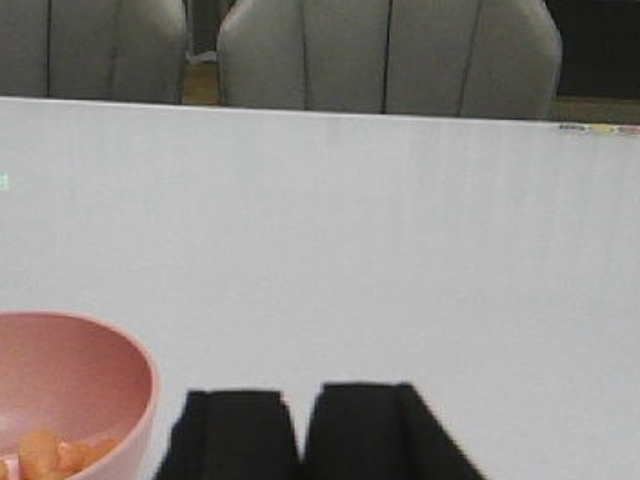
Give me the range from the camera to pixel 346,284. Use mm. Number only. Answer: 571
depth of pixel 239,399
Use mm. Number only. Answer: 107
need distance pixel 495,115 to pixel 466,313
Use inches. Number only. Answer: 28.8
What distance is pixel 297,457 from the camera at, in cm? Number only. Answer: 9.5
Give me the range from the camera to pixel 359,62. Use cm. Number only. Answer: 129.7
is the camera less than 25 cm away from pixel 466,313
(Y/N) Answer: N
